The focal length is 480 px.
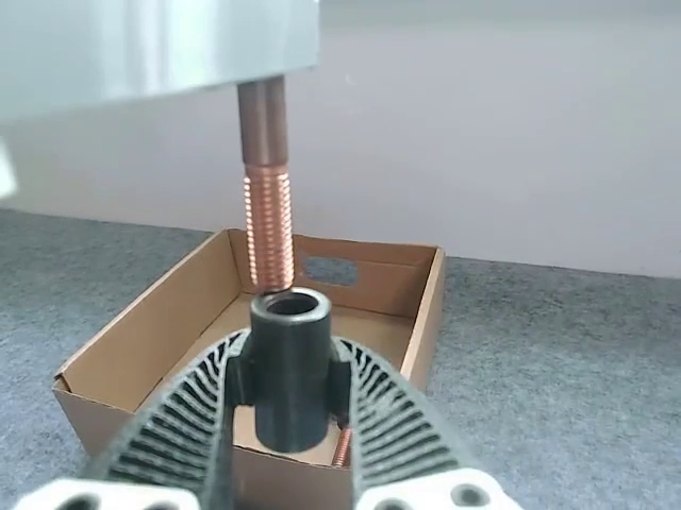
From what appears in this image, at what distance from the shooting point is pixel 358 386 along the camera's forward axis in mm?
102

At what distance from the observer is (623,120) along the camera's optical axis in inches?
15.12

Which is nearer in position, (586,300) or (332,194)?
(586,300)

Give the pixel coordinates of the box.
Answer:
(161, 352)

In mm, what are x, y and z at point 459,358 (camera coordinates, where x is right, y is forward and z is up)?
(92, 362, -86)

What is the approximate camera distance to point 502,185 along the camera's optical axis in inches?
17.40

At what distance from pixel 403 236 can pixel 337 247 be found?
0.118m

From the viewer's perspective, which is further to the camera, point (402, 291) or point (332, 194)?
point (332, 194)

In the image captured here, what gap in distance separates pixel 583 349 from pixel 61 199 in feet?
2.158

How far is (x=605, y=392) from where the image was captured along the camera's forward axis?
319 millimetres

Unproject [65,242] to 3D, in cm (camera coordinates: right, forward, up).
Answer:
(-35.0, 63.1, 0.1)

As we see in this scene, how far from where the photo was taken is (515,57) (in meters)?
0.392

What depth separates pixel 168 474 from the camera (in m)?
0.080

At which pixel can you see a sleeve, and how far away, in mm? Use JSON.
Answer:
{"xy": [289, 384], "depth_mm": 107}

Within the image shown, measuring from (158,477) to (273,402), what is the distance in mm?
34

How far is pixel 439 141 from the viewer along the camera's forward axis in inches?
17.51

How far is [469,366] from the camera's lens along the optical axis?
0.353 meters

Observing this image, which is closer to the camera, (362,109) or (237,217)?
(362,109)

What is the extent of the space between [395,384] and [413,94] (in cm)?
37.4
